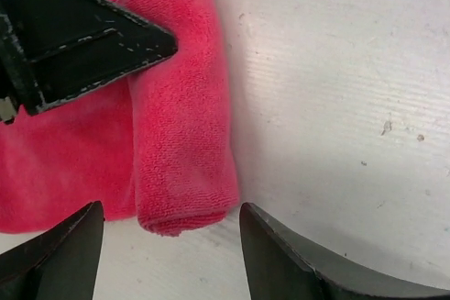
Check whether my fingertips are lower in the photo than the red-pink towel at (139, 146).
yes
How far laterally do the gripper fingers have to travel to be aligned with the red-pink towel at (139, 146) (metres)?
0.016 m left
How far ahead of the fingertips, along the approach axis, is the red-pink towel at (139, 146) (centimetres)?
4.6 cm
